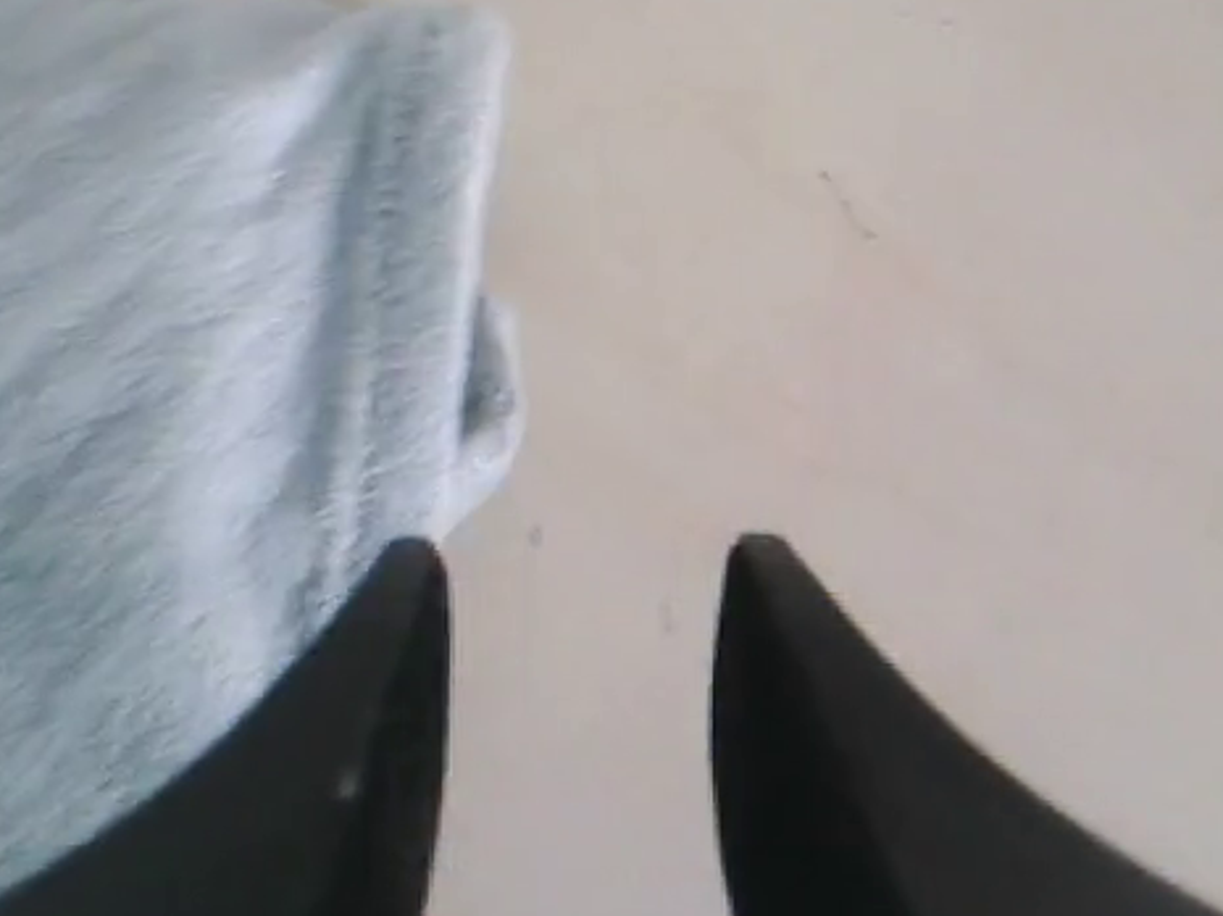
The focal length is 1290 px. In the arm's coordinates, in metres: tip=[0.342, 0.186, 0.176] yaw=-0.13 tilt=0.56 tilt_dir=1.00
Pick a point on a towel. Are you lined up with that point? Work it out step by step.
Towel: pixel (135, 340)
Spot straight below the gripper: (375, 538)
Offset right in the image ≈ -0.050 m
Offset up in the image ≈ 0.037 m
Image right, in the arm's axes = (cos(yaw), sin(yaw)) = (cos(-0.13), sin(-0.13)) = (0.992, -0.130)
Image up, in the arm's axes = (-sin(yaw), cos(yaw)) = (0.130, 0.992)
Move = offset right · image right + offset up · image up = -0.050 · (0.992, -0.130) + 0.037 · (0.130, 0.992) = (-0.045, 0.043) m
New position = tip + move = (0.342, 0.186) + (-0.045, 0.043) = (0.297, 0.229) m
Distance to move = √((-0.045)² + 0.043²) = 0.062 m
Lined up (within 0.02 m)? 0.062 ≥ 0.02, so no
